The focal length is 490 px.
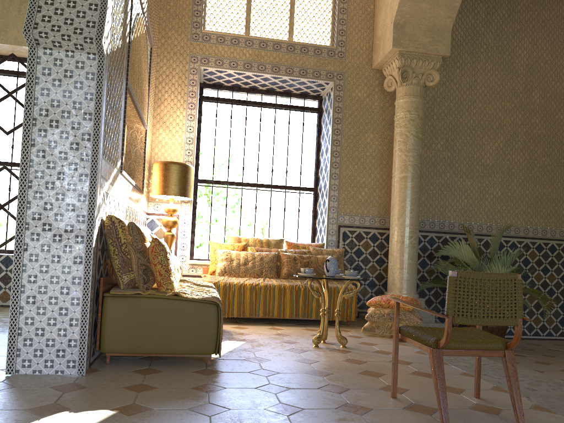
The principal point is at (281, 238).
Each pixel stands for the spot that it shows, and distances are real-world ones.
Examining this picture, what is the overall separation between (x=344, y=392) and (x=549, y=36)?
34.9ft

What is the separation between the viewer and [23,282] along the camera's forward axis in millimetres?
4579

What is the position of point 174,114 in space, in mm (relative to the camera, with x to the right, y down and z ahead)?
(-2148, -2496, 9780)

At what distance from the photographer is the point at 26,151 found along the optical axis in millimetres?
4591

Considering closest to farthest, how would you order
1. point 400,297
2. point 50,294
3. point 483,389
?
point 50,294
point 483,389
point 400,297

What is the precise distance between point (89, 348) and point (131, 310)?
547mm

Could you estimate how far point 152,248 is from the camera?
17.3ft

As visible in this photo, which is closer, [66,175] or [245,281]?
[66,175]

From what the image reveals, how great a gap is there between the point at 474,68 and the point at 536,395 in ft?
27.3

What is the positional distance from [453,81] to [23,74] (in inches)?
358

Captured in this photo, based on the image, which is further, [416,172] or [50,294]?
[416,172]

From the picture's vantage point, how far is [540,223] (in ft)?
36.5

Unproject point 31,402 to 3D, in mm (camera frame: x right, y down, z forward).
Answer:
(-1953, 1281, 3805)

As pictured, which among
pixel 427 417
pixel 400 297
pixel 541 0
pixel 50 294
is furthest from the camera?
pixel 541 0

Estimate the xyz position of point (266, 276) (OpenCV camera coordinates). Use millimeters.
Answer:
(-297, 720, 9233)

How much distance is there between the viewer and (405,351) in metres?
6.78

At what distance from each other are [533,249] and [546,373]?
4256mm

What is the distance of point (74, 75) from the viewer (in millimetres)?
4699

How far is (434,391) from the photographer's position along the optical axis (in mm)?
4744

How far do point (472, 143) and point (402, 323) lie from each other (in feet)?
16.6

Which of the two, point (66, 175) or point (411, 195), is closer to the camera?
point (66, 175)

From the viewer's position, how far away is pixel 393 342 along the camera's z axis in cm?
450

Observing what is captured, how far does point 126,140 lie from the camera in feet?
26.6
